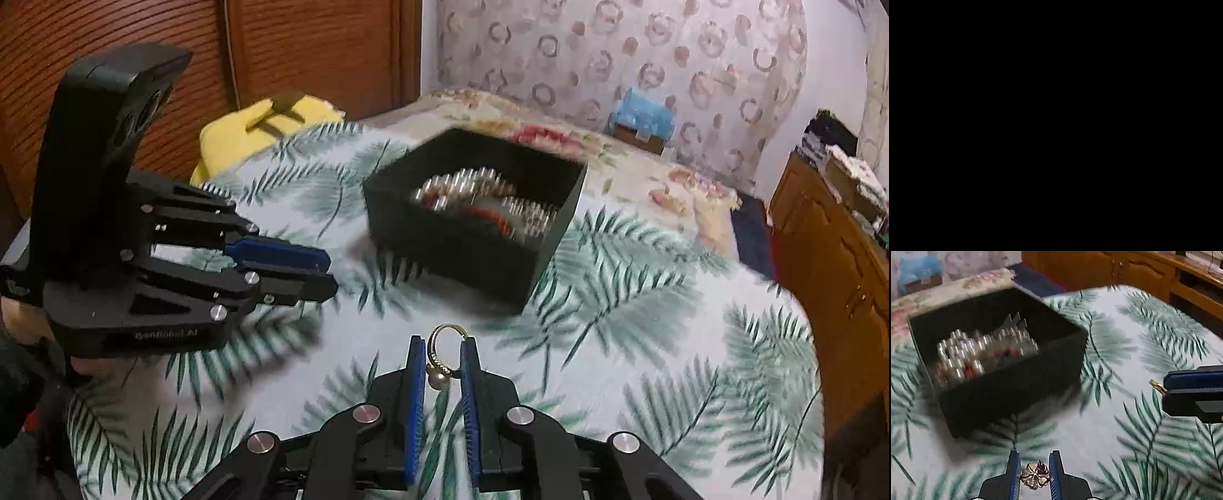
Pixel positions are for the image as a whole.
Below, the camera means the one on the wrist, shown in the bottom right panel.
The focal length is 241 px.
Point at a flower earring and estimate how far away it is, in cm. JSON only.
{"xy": [1033, 476], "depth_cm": 12.5}
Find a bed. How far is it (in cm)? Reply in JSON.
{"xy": [1114, 336], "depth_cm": 28.5}
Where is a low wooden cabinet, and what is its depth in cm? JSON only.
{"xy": [1114, 262], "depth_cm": 126.9}
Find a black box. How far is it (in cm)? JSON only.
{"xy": [997, 356], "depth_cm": 21.9}
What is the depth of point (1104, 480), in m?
0.159
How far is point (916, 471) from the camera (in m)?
0.159
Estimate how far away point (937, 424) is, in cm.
18.9
